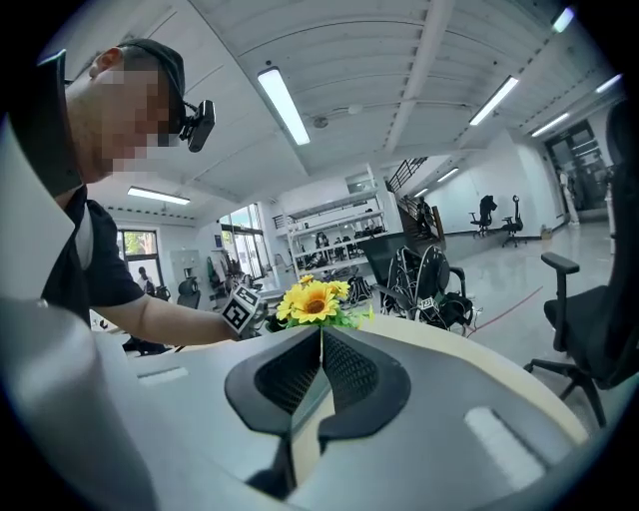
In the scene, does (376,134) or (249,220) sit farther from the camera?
(249,220)

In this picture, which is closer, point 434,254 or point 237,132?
point 434,254

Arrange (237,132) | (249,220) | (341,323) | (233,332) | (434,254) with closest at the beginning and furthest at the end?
(341,323) < (233,332) < (434,254) < (237,132) < (249,220)

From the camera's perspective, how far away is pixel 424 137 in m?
2.46

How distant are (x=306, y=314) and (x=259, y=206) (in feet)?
17.46

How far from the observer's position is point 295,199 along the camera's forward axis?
5.54 metres

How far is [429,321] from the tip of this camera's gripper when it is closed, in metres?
0.91

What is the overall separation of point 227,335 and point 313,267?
2712mm

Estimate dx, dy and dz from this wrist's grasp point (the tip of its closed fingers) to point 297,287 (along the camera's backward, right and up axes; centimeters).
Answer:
(-22.0, -4.5, -2.7)

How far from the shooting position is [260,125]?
1.66 meters

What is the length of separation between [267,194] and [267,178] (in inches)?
16.93

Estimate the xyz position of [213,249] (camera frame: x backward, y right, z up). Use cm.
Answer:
(-436.6, -352.9, 9.4)

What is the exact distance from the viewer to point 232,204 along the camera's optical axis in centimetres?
359.1

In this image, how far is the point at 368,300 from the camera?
2.31m

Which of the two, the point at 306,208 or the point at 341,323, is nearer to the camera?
the point at 341,323

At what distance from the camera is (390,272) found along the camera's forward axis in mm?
998

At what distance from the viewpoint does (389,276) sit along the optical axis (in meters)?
1.01

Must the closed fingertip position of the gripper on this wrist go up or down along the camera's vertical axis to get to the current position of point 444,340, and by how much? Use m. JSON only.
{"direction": "down", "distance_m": 0.137}

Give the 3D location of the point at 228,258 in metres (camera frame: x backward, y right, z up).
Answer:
(-4.464, -2.998, -0.232)

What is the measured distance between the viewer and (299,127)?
5.029 feet

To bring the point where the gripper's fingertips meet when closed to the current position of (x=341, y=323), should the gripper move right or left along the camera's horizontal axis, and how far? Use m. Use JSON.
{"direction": "right", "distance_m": 0.046}

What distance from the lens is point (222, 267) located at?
4368mm

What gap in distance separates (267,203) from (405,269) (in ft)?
17.03

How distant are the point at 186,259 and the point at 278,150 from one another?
136.23 inches

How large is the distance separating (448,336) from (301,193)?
235.94 inches

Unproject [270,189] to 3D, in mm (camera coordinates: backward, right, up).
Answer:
(-3458, -1239, 1544)

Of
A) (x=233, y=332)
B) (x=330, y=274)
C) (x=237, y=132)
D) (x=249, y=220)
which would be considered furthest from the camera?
(x=249, y=220)
